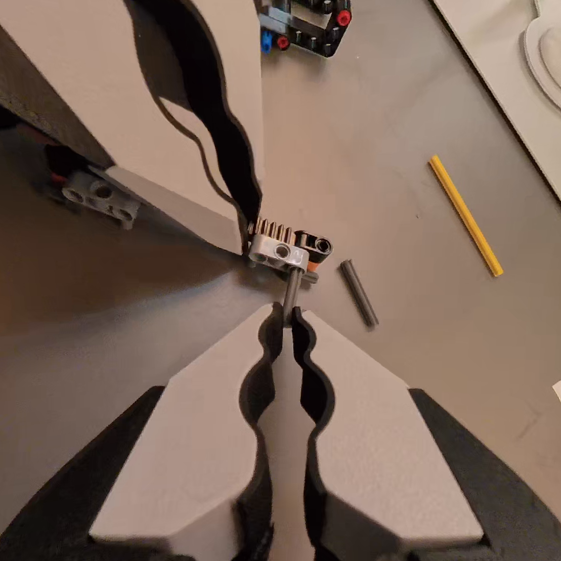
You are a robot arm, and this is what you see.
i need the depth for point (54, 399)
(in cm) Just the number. 12.7
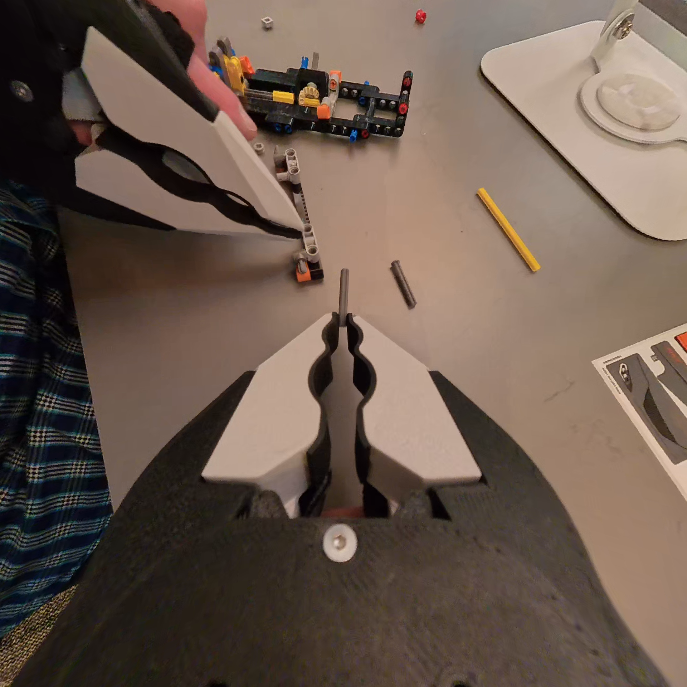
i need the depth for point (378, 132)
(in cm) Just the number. 22.1
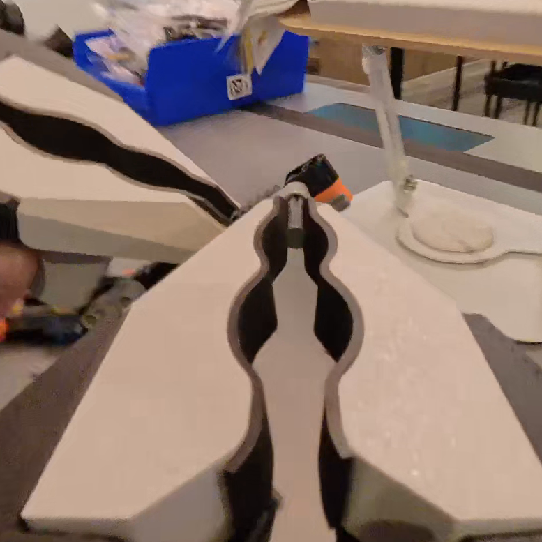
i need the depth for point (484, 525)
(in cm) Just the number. 6.3
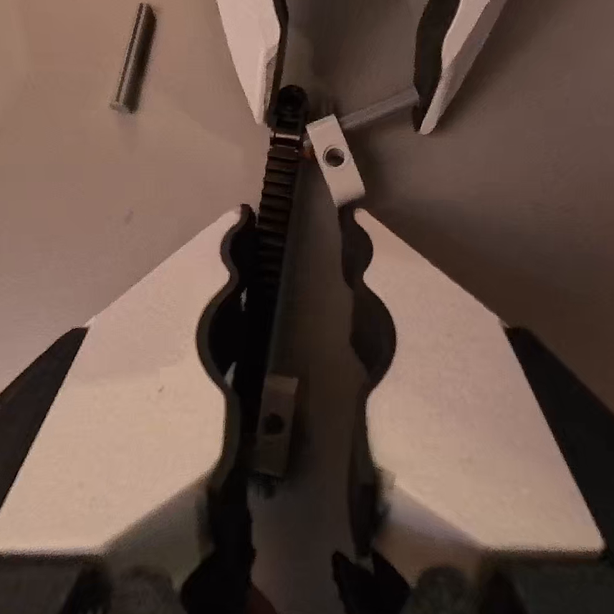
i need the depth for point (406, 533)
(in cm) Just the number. 7.0
